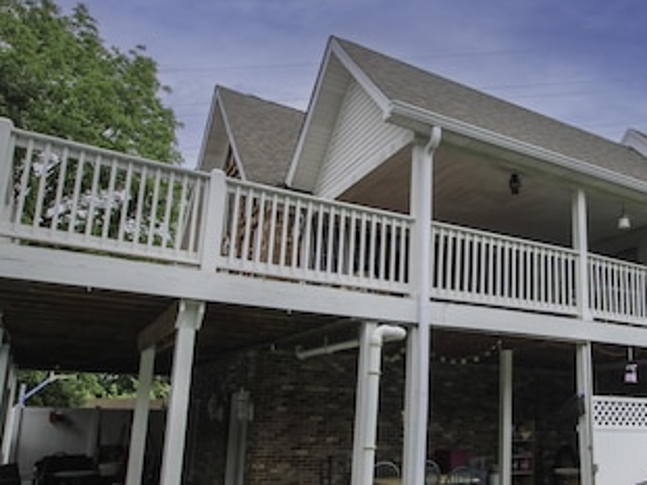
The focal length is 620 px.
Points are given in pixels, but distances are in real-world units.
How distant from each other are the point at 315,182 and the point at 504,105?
13.3 ft

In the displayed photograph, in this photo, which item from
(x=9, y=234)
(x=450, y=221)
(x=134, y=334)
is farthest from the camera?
(x=450, y=221)

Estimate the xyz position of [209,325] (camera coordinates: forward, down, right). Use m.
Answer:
(8.72, 1.14, -1.47)

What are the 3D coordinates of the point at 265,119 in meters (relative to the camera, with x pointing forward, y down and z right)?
(15.06, -2.80, -1.20)

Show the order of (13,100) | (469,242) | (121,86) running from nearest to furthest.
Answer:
1. (469,242)
2. (13,100)
3. (121,86)

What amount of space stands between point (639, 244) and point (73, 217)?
404 inches

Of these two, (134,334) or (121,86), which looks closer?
(134,334)

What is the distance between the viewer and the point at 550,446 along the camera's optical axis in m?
12.8

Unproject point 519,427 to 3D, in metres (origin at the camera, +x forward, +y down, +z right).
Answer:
(12.40, 3.96, 4.19)

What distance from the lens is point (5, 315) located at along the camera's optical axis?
9.05 m

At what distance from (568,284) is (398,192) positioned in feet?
11.0

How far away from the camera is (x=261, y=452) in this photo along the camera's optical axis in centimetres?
1043

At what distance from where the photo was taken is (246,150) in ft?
44.5

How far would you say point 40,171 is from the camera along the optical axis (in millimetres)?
6107

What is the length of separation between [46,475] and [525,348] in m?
9.35

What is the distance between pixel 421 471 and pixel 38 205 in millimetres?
4813

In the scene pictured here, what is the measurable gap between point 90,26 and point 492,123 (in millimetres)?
17939

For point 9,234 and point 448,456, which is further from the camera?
point 448,456

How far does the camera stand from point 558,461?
499 inches

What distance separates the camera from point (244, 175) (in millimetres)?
13083

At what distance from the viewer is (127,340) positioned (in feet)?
35.7

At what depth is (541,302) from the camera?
859cm

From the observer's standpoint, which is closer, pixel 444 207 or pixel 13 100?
pixel 444 207
